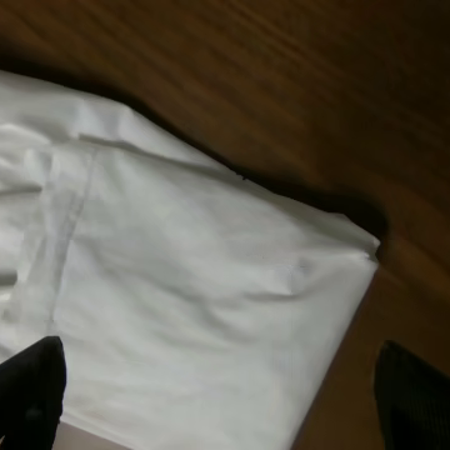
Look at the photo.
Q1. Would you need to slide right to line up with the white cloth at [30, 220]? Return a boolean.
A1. False

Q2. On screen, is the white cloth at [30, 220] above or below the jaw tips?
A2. Above

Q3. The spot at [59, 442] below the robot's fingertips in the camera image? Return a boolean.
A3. True

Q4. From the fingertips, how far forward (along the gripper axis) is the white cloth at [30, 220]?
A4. 160 millimeters

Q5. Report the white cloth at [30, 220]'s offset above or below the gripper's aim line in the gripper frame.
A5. Down: 33 millimeters

